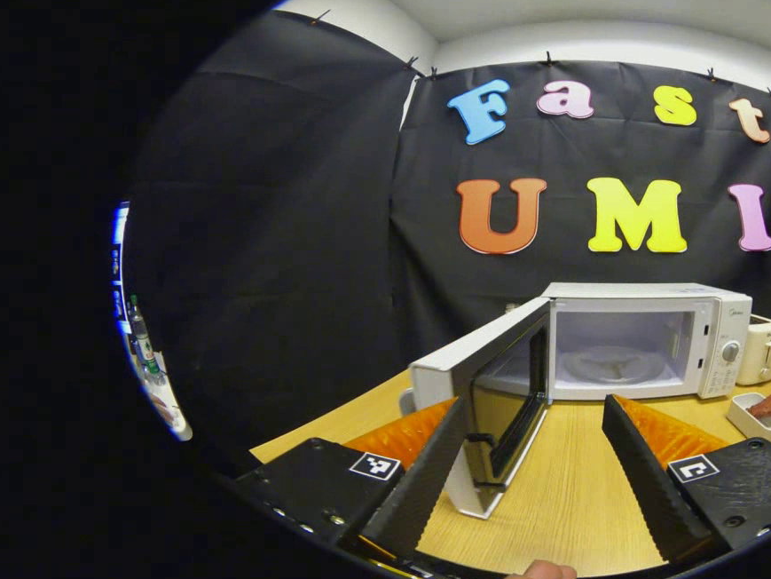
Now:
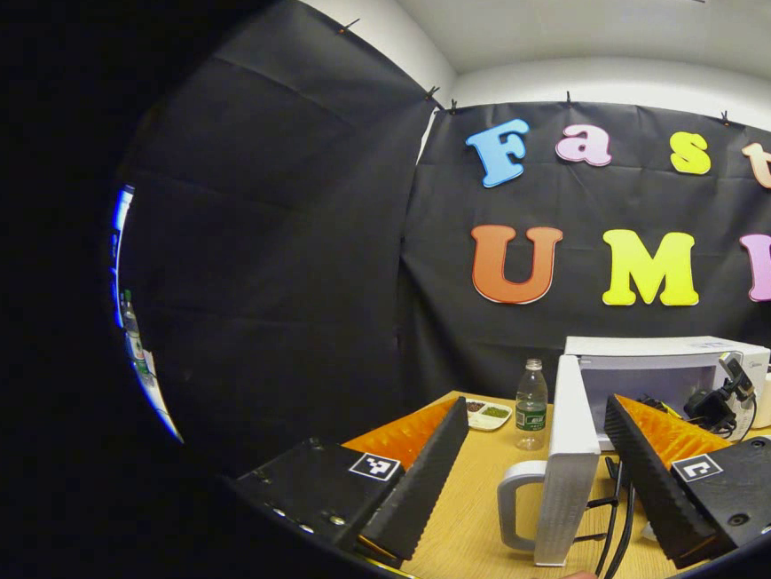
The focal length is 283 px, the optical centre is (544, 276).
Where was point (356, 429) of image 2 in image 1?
[357, 393]
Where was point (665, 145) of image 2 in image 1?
[649, 98]
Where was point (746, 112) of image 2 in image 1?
[733, 70]
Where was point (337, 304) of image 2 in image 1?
[332, 269]
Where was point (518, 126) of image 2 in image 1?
[499, 86]
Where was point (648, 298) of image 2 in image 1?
[634, 245]
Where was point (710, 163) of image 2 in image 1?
[695, 115]
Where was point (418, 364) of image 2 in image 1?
[414, 322]
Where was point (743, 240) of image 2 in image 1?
[732, 189]
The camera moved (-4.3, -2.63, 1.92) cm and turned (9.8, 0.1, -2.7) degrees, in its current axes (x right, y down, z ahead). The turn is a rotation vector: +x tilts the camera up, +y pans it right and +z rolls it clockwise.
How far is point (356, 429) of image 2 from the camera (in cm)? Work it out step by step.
In image 1: (357, 393)
Lens distortion: too large to triangulate
Depth by eye ≈ 59.2 cm
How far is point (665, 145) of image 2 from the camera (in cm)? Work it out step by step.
In image 1: (649, 98)
Lens distortion: too large to triangulate
Depth by eye ≈ 97.4 cm
